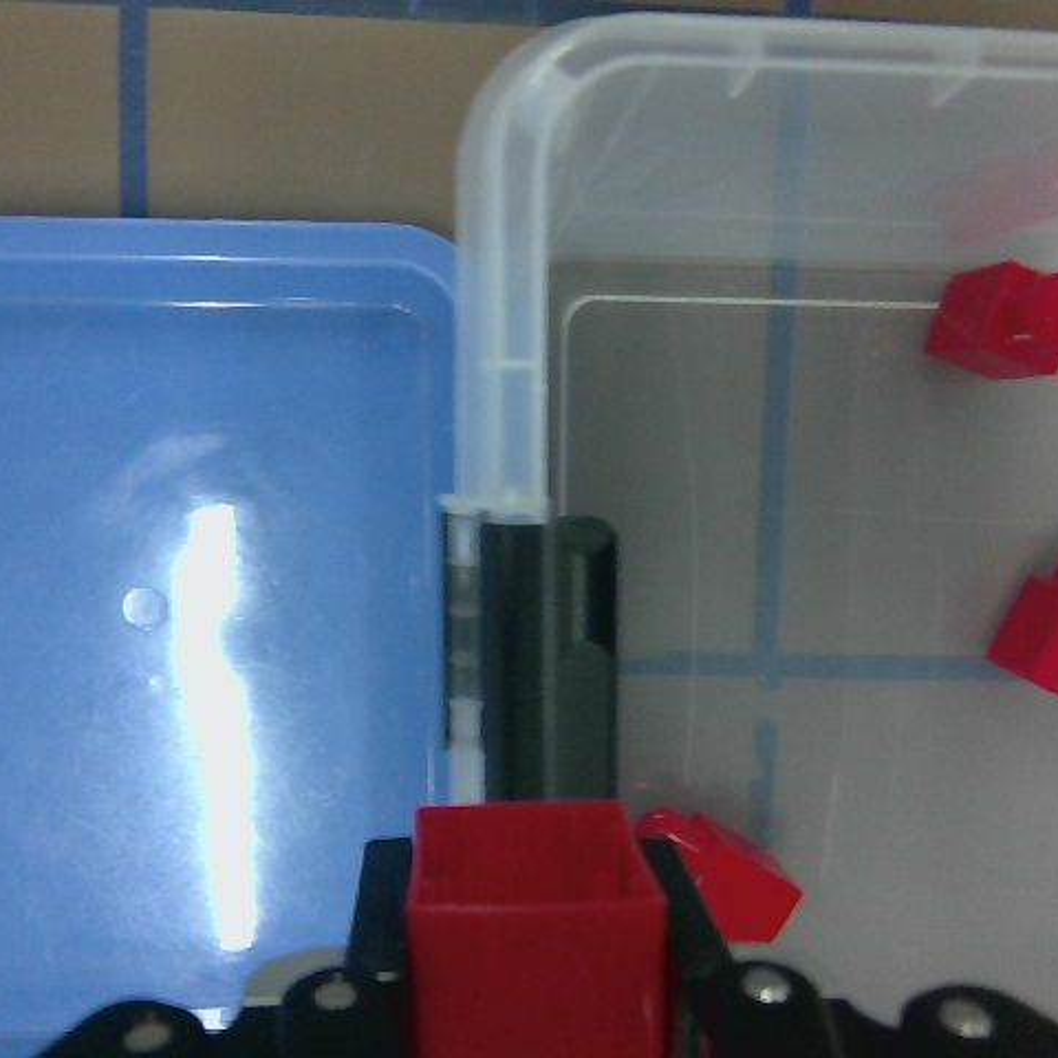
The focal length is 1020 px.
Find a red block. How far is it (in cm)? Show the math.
Position in the image: (534, 924)
Edges: (408, 930), (666, 930)
Size in pixels = 666 - 408 = 258 px
True size: about 3.1 cm
Depth = focal length * true size / size in pixels = 1020 * 3.1 / 258 = 12.3 cm
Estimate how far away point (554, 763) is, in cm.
21.5
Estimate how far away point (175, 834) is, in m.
0.39
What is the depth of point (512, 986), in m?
0.12
